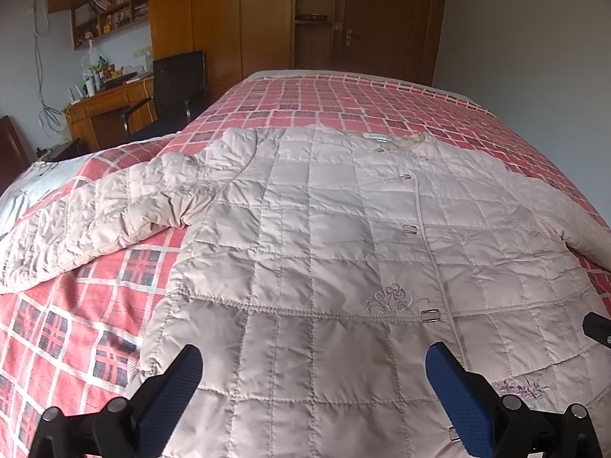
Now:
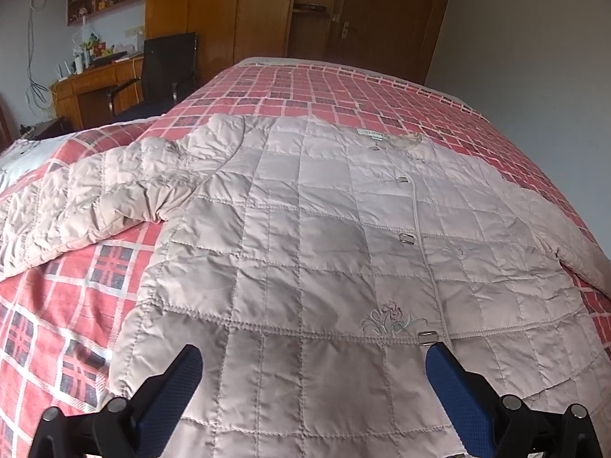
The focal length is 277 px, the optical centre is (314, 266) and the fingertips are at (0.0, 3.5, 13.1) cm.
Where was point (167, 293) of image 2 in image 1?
[193, 284]
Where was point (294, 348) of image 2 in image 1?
[306, 326]
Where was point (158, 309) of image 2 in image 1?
[185, 297]
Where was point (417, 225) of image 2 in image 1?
[420, 217]
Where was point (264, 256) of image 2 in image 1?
[278, 250]
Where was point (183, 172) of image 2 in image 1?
[202, 182]
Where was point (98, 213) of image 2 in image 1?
[127, 221]
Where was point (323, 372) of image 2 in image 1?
[332, 346]
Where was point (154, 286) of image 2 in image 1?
[181, 279]
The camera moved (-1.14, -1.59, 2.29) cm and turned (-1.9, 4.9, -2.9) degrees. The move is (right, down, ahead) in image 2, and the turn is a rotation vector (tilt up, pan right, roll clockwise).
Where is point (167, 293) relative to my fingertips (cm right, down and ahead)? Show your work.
Match in image 1: (193, 284)
Lens distortion: too large to triangulate
Depth ~ 16.4 cm
Right of the camera ~ -9.7 cm
Down from the camera ~ 1.8 cm
Offset = (right, down, depth) - fingertips = (-9.7, 1.8, 16.4) - (0.0, 3.5, 13.1) = (-9.7, -1.7, 3.3) cm
Would the fingertips close on that exact spot? no
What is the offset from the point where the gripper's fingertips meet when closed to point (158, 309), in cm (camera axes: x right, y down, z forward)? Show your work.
Match in image 1: (185, 297)
Lens distortion: too large to triangulate
Depth ~ 15.5 cm
Right of the camera ~ -10.0 cm
Down from the camera ~ 2.7 cm
Offset = (right, down, depth) - fingertips = (-10.0, 2.7, 15.5) - (0.0, 3.5, 13.1) = (-10.0, -0.8, 2.4) cm
Would the fingertips close on that exact spot? no
